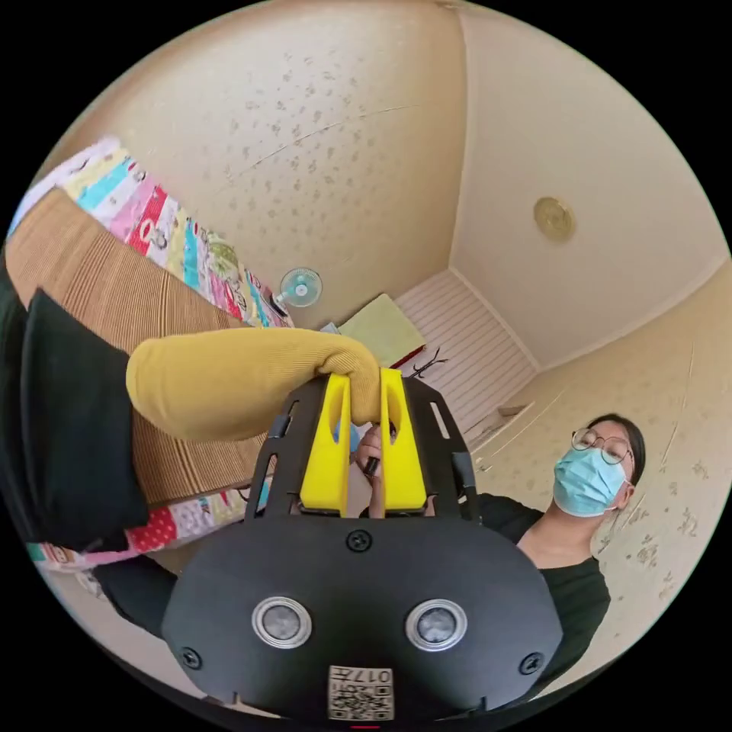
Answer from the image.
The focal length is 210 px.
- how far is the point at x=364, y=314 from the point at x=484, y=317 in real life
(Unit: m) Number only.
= 1.9
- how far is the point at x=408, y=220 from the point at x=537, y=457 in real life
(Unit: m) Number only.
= 2.6
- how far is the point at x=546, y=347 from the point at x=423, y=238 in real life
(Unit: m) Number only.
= 2.3
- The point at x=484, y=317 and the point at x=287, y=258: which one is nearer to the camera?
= point at x=287, y=258
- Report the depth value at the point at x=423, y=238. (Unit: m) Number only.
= 2.4
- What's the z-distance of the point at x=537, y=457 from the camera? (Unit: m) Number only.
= 1.0
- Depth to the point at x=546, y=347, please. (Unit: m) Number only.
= 2.4
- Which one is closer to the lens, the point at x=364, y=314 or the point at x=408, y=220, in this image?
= point at x=408, y=220
